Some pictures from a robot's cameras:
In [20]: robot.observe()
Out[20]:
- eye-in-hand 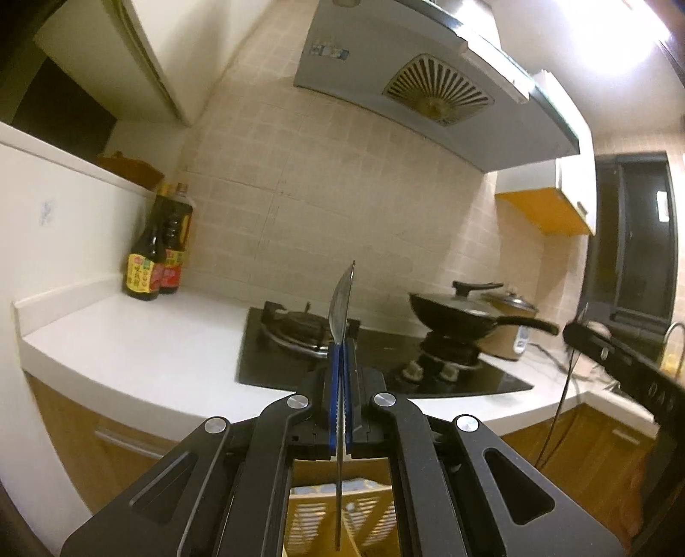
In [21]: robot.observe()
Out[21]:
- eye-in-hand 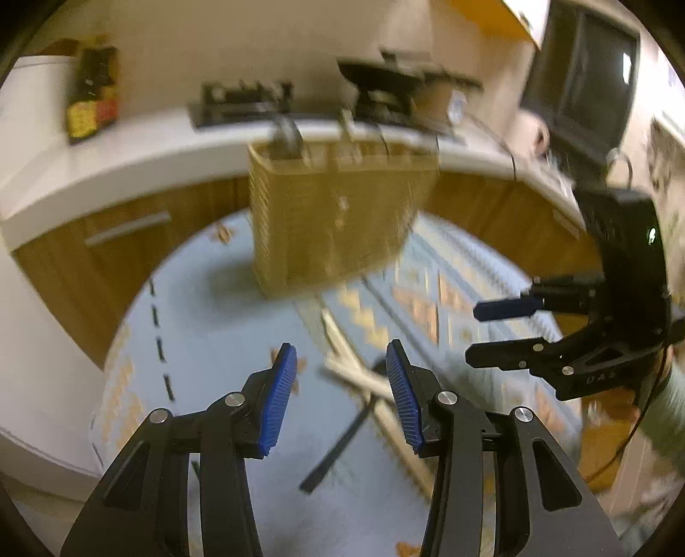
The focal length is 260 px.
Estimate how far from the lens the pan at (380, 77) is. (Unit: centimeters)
55.7
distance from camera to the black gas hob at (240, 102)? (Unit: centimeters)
44.9
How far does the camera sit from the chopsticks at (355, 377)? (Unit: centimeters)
22.6
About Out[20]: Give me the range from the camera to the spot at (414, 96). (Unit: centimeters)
67.3
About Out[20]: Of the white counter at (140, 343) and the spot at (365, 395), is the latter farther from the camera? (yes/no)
No
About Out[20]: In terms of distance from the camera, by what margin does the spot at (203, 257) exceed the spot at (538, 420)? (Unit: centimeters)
29.2
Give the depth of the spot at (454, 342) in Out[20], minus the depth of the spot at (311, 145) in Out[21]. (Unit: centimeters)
46.8
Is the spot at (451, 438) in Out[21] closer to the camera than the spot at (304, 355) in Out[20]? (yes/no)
Yes
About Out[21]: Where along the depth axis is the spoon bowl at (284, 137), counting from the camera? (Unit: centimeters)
20.3
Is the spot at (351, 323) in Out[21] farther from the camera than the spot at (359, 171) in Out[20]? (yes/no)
No
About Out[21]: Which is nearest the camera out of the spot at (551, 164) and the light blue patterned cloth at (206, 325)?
light blue patterned cloth at (206, 325)
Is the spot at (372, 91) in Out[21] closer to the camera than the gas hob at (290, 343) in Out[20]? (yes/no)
No
